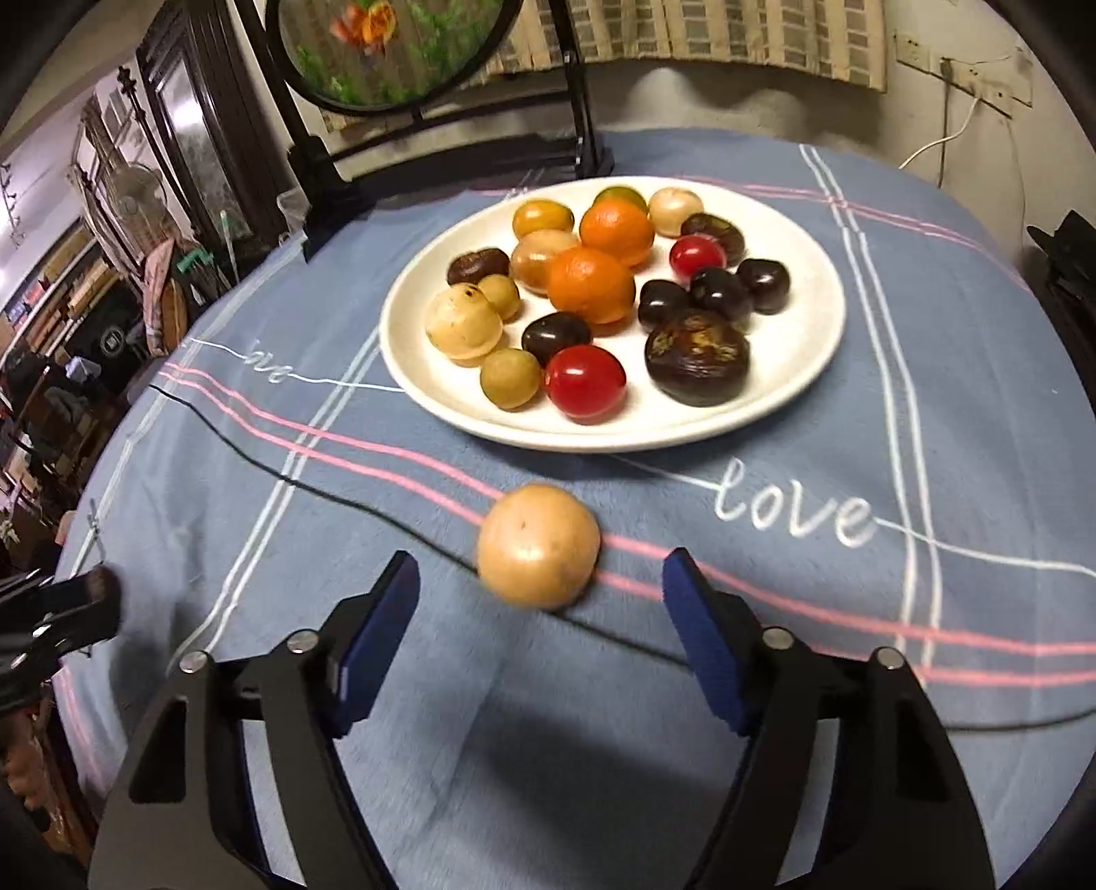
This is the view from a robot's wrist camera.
**Question:** Do you know how wide the tan round fruit located at 538,546 is? In m, please. Roughly is fine.
**Answer:** 0.04 m

